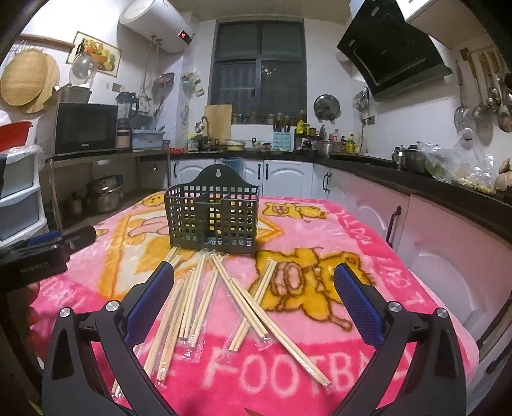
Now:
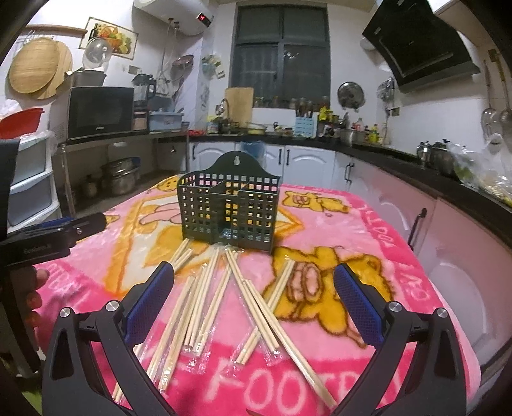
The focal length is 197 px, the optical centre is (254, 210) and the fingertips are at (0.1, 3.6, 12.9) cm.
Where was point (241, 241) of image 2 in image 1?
[226, 246]
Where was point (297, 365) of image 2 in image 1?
[288, 349]
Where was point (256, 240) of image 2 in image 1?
[239, 244]
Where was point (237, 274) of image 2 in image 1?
[223, 274]
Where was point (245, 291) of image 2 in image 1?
[232, 288]
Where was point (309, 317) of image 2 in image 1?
[294, 307]
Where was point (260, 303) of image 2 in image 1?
[248, 298]
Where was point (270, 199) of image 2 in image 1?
[250, 205]
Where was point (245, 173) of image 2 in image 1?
[226, 184]
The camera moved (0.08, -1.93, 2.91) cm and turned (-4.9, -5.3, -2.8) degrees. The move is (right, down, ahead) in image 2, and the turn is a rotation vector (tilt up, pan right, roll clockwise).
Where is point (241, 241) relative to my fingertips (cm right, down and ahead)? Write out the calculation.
Match in image 1: (226, 246)
Lens distortion: small
Corrected for the turn = (226, 246) rotated by (4.9, 5.3, 2.8) degrees = (243, 228)
Disparity in y = 228 - 241 = -13 px
Pixels from centre = 228 - 210 = 18 px
Depth = (focal length * move down - pixels from centre * move ahead) / disparity = (197 * (-1.93) - 18 * 2.91) / (-13) = (-380.21 - 52.38) / (-13) = -432.59 / (-13) = 33.3 cm
Right of the camera = (x - centre x) * depth / focal length = (241 - 254) * 33.3 / 197 = -2.2 cm
Down from the camera = (y - centre y) * depth / focal length = (241 - 210) * 33.3 / 197 = 5.2 cm
From the fingertips = (right, down, depth) - fingertips = (-2.2, 5.2, 33.3) - (0.1, 3.6, 12.9) = (-2.3, 1.6, 20.4) cm
Between the fingers? no
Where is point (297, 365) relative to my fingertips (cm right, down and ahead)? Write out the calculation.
Match in image 1: (288, 349)
Lens distortion: too large to triangulate
Depth by eye ~ 13.9 cm
Right of the camera ~ 4.1 cm
Down from the camera ~ 14.6 cm
From the fingertips = (right, down, depth) - fingertips = (4.1, 14.6, 13.9) - (0.1, 3.6, 12.9) = (4.0, 11.0, 1.0) cm
Between the fingers? no
